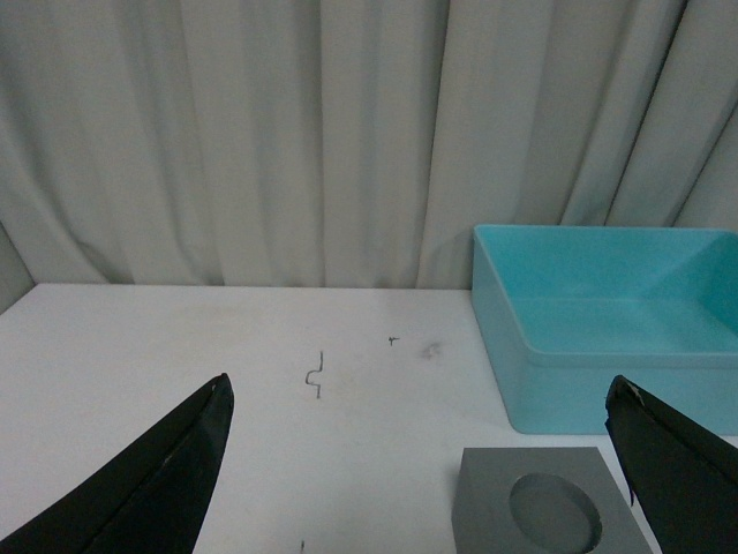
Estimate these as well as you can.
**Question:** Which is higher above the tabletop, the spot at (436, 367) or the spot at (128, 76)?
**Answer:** It's the spot at (128, 76).

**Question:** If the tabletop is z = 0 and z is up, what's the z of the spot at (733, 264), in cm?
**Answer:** Its height is 6.5 cm.

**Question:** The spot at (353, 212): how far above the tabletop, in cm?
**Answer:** Its height is 11.6 cm.

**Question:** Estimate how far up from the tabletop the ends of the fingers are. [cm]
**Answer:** The tips are 26.0 cm up.

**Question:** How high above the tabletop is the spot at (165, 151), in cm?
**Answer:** It's 18.6 cm up.

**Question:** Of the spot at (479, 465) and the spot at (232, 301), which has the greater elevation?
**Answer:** It's the spot at (479, 465).

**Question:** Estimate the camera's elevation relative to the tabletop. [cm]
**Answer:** It's 33.2 cm up.

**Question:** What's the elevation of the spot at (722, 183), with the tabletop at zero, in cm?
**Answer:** Its height is 15.5 cm.

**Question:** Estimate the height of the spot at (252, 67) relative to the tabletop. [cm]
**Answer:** Its height is 27.2 cm.

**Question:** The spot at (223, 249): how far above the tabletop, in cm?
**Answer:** Its height is 6.3 cm.

